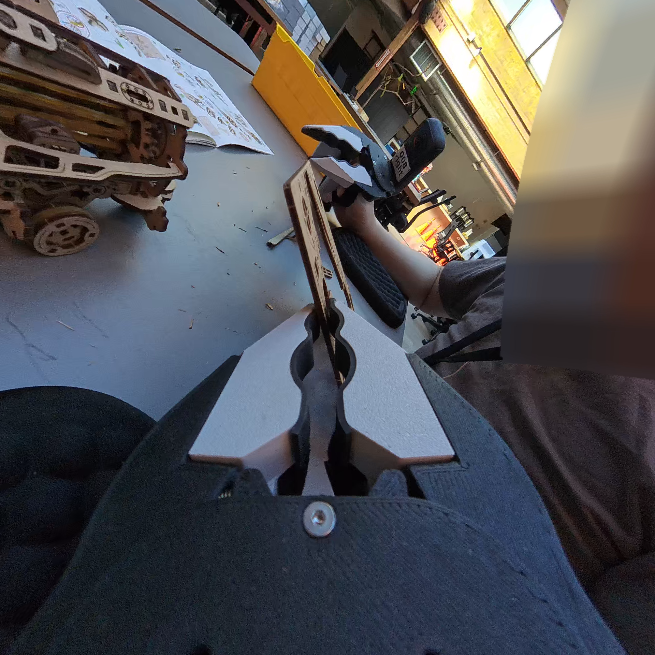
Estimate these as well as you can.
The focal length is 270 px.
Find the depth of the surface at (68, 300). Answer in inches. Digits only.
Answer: 5.0
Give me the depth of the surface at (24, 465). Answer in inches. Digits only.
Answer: 3.2
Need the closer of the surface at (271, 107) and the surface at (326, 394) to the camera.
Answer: surface at (326, 394)
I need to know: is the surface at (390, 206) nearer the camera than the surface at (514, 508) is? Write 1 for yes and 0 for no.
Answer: 0
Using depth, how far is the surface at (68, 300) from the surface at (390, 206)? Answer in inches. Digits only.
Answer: 99.5
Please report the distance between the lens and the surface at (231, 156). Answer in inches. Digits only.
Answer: 12.8
